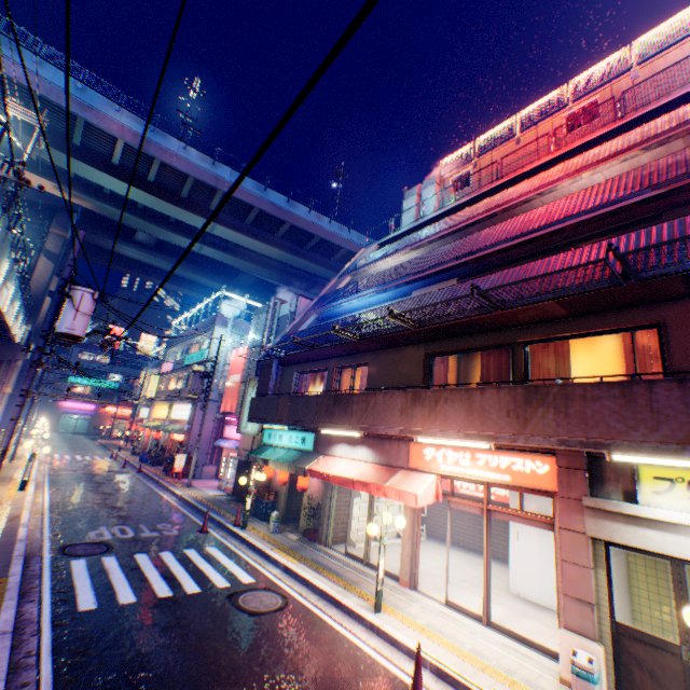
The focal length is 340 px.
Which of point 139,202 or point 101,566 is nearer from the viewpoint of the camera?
point 101,566

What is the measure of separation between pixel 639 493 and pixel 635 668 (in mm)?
2876

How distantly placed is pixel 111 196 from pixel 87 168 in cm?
548

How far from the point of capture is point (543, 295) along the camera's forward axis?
7.69m

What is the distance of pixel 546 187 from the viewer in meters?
12.8

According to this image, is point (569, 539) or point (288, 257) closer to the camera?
point (569, 539)

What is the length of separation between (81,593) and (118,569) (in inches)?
58.3

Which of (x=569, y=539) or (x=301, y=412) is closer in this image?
(x=569, y=539)

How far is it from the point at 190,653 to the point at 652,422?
29.6ft

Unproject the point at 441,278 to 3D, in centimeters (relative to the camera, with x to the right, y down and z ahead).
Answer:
(384, -264, 1373)

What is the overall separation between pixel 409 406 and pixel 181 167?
30.8 m

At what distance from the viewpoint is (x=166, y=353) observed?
3947 cm

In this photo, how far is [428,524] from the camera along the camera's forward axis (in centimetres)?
1617

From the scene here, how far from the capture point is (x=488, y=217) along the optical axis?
564 inches

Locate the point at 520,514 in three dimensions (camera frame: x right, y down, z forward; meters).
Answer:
(4.17, 4.05, 8.22)

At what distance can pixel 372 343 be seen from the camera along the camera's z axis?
1238 centimetres

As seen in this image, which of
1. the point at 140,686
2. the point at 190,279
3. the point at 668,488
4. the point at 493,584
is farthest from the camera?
the point at 190,279

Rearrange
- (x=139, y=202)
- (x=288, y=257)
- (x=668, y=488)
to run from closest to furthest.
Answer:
(x=668, y=488)
(x=139, y=202)
(x=288, y=257)

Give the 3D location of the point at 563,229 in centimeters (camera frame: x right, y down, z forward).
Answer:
(616, -327, 974)

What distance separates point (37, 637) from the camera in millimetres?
6199

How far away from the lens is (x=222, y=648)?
6.54 metres

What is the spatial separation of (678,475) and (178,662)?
30.3ft

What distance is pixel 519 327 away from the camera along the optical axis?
916cm
